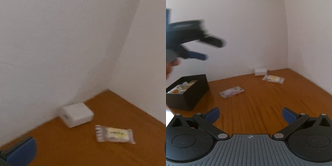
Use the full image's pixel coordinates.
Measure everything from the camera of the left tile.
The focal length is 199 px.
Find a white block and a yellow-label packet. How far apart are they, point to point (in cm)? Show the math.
White block: pixel (76, 115), depth ≈ 34.7 cm
Yellow-label packet: pixel (114, 134), depth ≈ 36.5 cm
Difference across the image ≈ 8.0 cm
Depth difference = 36.5 − 34.7 = 1.8 cm
Distance = √(difference across the image² + depth difference²) = √(8.0² + 1.8²) = 8.2 cm
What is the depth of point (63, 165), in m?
0.278
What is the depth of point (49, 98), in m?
0.287
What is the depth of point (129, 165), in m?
0.315
